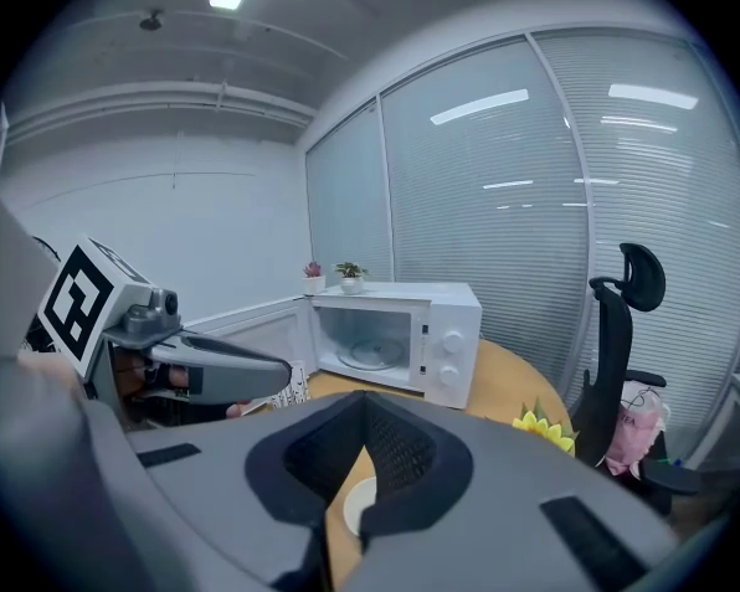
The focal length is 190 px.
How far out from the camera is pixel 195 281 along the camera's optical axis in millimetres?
1344

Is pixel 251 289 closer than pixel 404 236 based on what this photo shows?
No

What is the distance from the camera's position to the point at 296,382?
37.8 cm

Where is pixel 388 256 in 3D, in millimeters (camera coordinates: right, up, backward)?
(127, 282, -1309)

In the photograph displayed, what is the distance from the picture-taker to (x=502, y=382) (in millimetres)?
441

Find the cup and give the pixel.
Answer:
(354, 506)

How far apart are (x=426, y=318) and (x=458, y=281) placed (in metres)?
0.74

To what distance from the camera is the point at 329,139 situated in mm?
1513

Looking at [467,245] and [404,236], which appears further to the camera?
[404,236]

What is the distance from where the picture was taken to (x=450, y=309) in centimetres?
34.1

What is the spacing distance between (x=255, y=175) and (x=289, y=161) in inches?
19.56

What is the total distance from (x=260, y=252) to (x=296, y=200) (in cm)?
77.0

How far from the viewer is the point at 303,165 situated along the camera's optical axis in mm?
1856

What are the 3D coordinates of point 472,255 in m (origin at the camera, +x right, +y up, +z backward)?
(0.550, 0.222, -0.927)

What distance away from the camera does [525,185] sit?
66.3 cm

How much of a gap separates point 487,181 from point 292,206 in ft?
6.49

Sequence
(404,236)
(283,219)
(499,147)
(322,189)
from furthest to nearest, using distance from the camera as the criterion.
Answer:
(283,219) → (322,189) → (404,236) → (499,147)

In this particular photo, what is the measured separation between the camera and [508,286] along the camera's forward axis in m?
0.82
